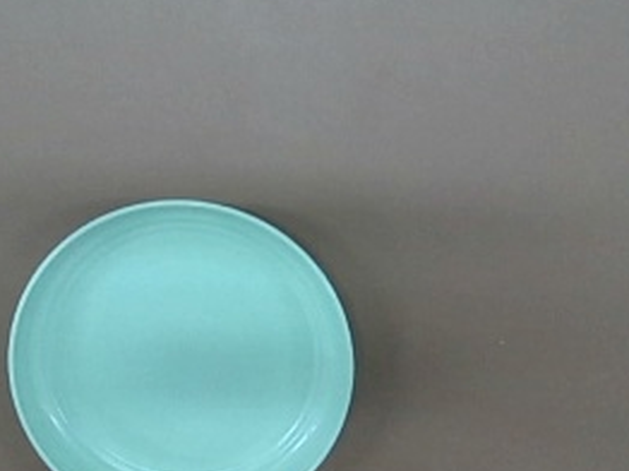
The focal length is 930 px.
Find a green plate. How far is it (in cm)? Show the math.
Pixel: (178, 356)
Edge pixels: (10, 364), (351, 364)
Apparent size = 351 - 10 = 341 px
Real size ≈ 19.6 cm
Distance from the camera = focal length · real size / apparent size = 930 · 19.6 / 341 = 53.5 cm
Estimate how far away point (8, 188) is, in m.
0.54
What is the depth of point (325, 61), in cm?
52.4
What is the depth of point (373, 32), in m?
0.52
